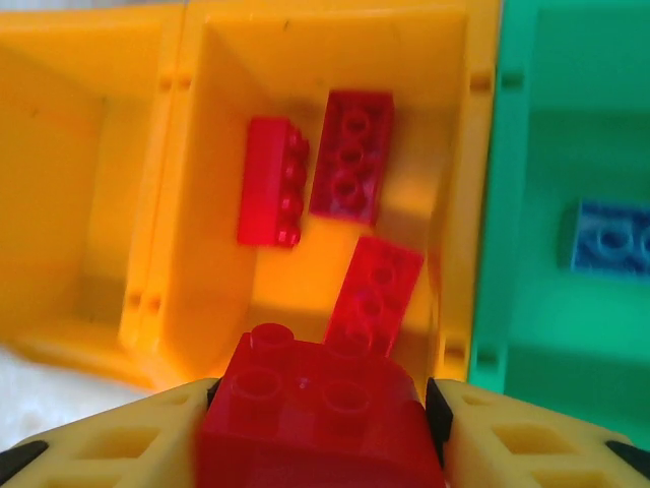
1. closer one? the blue lego seen at (x=609, y=237) / the green bin seen at (x=504, y=203)
The green bin.
2. Which object, the spot at pixel (x=467, y=155) or the red lego seen at (x=321, y=417), has more distance to the camera?
The spot at pixel (x=467, y=155).
3. How far from the blue lego seen at (x=609, y=237) is the red lego seen at (x=321, y=417) in millimetres?
About 158 millimetres.
4. How far away does the spot at pixel (x=111, y=309) sit from the point where this was shot in millimetres?
About 250 millimetres.
5. How far into the scene is the spot at pixel (x=334, y=215), counting from the camera in millimetres?
About 195 millimetres.
6. In three-dimensional space, how far apart are the spot at pixel (x=334, y=215) and the green bin seen at (x=504, y=203) in millimetres?
About 87 millimetres.
7. Give the depth of the spot at pixel (x=175, y=225) relative to the camera. (Unit: millimetres)
About 156 millimetres.
8. Please determine how far apart the spot at pixel (x=175, y=225) and the spot at pixel (x=467, y=155) are. (Unit: millimetres)
About 110 millimetres.
